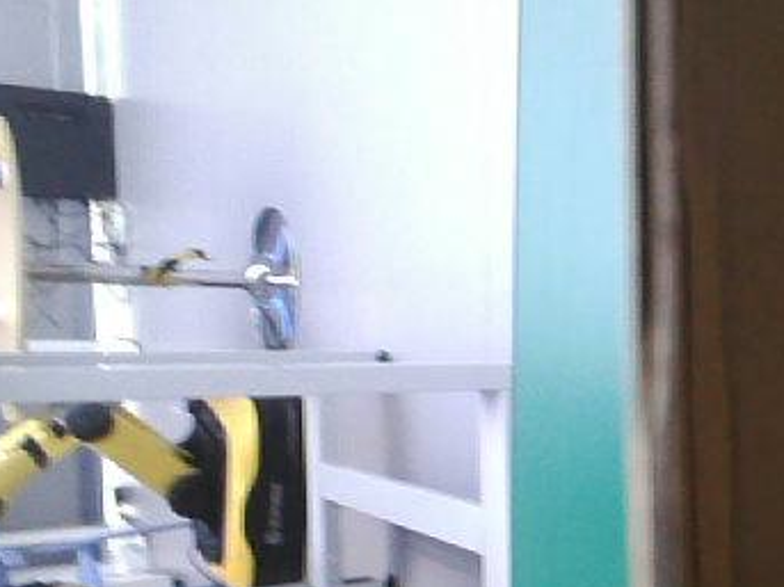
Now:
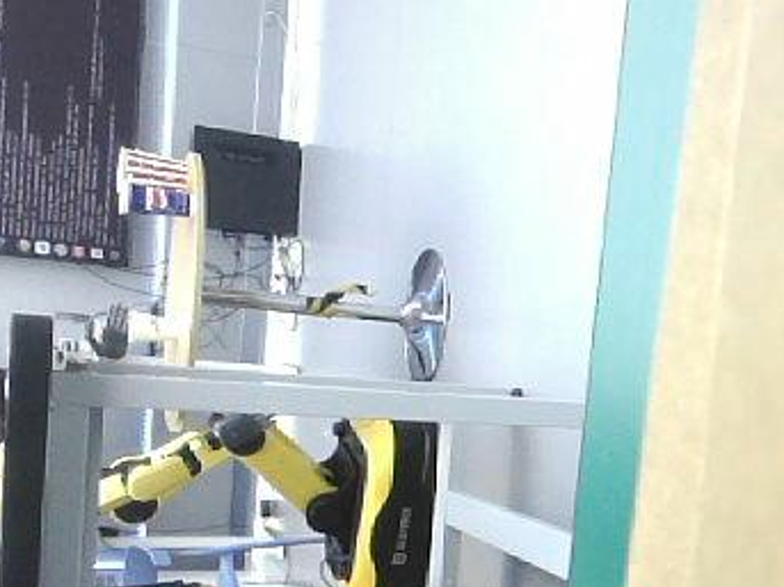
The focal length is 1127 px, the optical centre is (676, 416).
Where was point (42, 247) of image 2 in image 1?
out of view
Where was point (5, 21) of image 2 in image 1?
out of view
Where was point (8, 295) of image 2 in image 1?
out of view
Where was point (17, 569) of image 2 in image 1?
out of view
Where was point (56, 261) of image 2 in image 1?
out of view
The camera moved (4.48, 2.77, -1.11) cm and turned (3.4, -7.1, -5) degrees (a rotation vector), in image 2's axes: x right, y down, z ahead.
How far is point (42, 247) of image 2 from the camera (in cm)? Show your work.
In image 1: out of view, so can't triangulate
Depth by eye ≈ 396.9 cm
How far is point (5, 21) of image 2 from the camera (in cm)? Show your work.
In image 1: out of view, so can't triangulate
Depth by eye ≈ 385.2 cm
